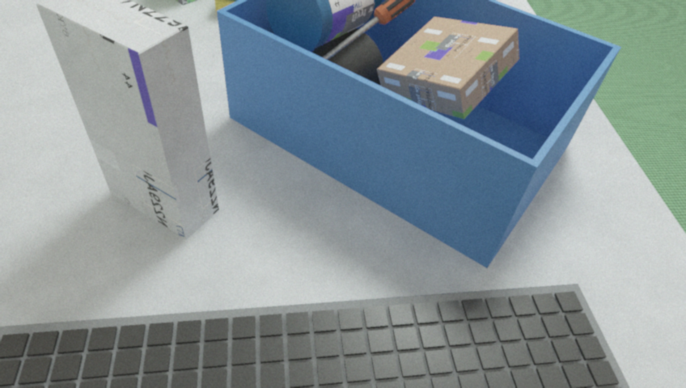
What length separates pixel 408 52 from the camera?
46.3 cm

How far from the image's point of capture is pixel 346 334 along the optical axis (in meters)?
0.36

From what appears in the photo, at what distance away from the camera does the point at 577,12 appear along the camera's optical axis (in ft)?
7.28

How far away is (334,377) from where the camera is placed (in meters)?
0.34

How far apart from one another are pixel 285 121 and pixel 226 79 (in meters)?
0.08

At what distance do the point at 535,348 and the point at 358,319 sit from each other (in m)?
0.13

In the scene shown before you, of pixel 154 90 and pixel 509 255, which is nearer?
pixel 154 90

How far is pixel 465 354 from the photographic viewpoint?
14.10 inches

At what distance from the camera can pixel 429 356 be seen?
0.35m

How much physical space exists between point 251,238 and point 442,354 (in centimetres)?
18.1

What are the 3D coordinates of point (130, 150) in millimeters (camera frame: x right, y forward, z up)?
(-158, 380, 32)

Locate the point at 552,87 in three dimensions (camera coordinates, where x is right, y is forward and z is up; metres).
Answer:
(0.210, 0.511, 0.106)

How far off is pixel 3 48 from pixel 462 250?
0.56 metres

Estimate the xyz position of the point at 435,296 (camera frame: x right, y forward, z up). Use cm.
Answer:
(7.1, 39.2, -7.9)

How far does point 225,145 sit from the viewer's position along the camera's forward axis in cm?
50.9

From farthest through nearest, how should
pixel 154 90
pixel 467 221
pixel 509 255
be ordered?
pixel 509 255 > pixel 467 221 > pixel 154 90

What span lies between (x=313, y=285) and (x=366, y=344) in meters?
0.07

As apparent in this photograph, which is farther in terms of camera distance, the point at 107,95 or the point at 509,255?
the point at 509,255

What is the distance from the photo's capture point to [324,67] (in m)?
0.41

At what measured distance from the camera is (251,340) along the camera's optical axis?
354 mm

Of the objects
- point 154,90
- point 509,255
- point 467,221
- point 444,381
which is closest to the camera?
point 154,90

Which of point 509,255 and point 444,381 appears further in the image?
point 509,255

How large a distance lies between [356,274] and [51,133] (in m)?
0.33
